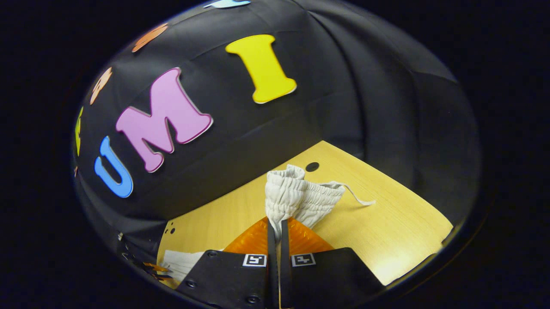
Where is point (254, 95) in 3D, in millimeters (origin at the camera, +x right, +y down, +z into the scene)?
(-82, -271, 465)

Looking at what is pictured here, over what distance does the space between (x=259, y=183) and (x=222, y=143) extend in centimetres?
24.3

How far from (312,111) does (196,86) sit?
0.507 meters

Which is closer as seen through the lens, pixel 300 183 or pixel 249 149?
pixel 300 183

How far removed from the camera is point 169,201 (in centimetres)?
52.2

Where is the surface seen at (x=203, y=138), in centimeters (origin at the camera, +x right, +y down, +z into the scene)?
(-27.8, -8.3, 46.7)

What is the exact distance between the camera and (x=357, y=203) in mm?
271

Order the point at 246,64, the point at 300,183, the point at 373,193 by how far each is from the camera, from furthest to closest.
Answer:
the point at 246,64 > the point at 373,193 > the point at 300,183

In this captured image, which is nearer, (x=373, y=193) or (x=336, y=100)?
(x=373, y=193)

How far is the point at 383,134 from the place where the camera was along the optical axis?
479 millimetres

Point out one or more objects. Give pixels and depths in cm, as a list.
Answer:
- drawstring [365, 204]: 25.5 cm

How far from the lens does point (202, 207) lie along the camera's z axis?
605mm

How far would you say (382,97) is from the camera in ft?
1.376

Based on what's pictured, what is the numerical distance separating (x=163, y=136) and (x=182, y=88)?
21.8 centimetres

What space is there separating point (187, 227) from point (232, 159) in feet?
1.575

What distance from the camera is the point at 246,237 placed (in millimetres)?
94

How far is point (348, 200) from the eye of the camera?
0.967 ft

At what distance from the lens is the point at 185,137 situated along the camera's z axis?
432 millimetres
